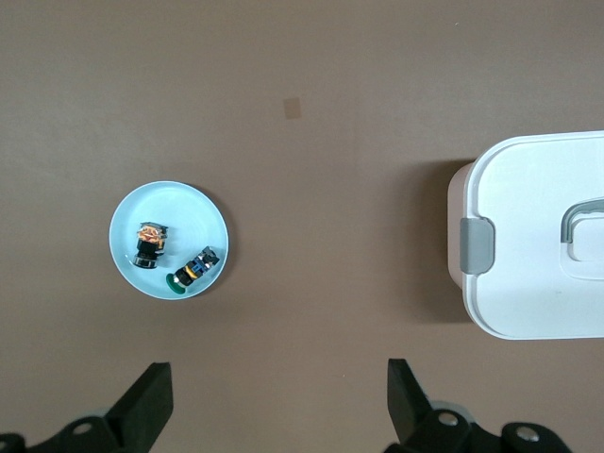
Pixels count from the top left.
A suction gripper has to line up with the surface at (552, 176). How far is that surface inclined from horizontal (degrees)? 0
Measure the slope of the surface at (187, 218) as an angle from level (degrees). 2
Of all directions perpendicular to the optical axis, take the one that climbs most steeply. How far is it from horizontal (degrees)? 8
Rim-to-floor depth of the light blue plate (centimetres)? 1.6
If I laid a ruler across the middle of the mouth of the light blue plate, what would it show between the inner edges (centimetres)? 17.3
